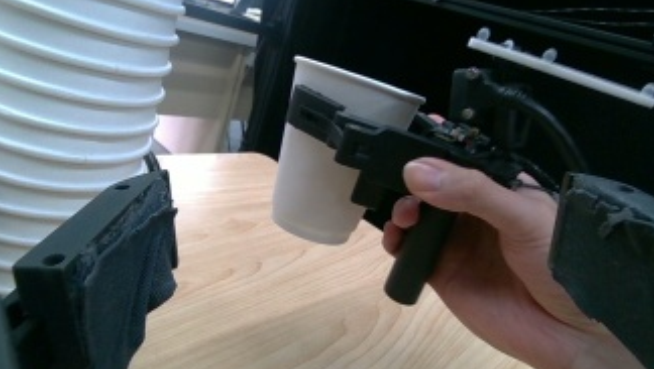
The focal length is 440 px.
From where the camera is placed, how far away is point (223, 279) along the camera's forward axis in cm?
37.7

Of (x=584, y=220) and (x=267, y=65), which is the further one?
(x=267, y=65)

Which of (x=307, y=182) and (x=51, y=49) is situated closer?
(x=51, y=49)

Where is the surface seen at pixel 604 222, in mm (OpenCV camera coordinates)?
(51, 7, 81)

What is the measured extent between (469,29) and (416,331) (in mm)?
1032

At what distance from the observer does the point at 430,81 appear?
1.314 metres

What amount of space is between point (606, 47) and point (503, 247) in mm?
956

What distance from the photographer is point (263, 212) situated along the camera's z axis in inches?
20.51

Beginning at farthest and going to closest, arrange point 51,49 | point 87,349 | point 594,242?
point 51,49, point 594,242, point 87,349

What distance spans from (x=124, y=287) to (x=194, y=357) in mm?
241

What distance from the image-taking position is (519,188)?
0.785 feet

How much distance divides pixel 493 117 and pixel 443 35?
1.153 metres

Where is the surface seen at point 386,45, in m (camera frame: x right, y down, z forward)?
(0.191, -0.450, 1.418)

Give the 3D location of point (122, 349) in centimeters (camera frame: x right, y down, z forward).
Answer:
(-3.6, 2.9, 7.5)

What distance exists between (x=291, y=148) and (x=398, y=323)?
21.5 cm

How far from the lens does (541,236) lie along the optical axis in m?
0.217

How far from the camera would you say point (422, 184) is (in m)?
0.214

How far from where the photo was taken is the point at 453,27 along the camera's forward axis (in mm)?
1248

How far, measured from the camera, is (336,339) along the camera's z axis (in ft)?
1.163

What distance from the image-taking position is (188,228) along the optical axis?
0.434 m

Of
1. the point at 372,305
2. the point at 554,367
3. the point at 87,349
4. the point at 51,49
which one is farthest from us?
the point at 372,305

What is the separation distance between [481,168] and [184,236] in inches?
11.60

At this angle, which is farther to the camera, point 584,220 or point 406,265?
point 406,265
